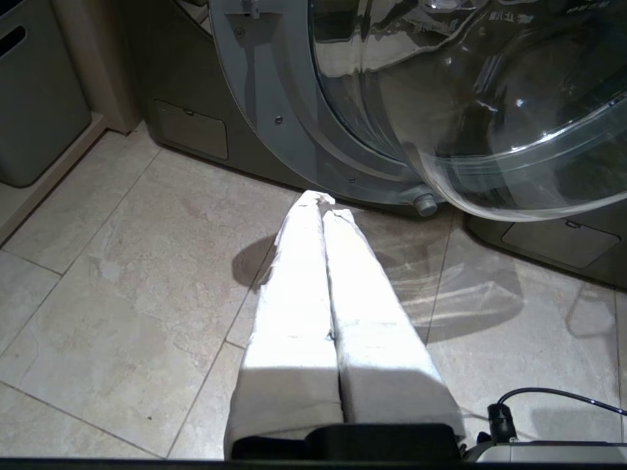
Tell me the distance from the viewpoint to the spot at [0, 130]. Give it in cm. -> 67.7 centimetres.
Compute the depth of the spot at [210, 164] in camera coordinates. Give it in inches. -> 37.3 inches or so.
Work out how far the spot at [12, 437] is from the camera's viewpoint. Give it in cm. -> I'd say 61.2 centimetres.
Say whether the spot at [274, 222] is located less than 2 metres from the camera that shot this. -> yes
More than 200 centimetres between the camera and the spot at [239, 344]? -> no
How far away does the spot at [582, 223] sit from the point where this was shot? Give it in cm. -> Roughly 76.3 centimetres.
